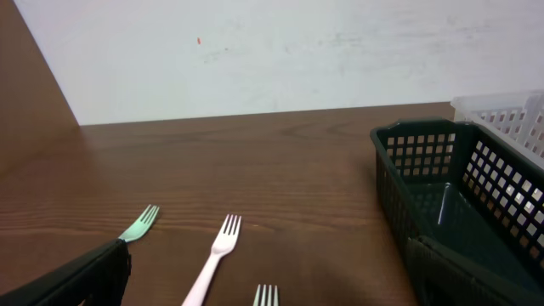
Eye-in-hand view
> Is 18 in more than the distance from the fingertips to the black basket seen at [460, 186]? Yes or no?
Yes
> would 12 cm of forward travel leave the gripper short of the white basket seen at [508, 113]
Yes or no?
Yes
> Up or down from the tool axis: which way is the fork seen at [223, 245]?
Down
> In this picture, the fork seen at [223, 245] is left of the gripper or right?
Left
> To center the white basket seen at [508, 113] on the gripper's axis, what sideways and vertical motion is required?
Right 32.0 cm, then down 4.2 cm
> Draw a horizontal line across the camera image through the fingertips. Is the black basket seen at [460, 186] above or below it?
Above
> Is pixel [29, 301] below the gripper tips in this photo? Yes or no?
Yes
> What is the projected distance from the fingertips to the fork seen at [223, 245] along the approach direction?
About 16.3 cm
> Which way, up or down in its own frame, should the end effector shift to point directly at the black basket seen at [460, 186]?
Down
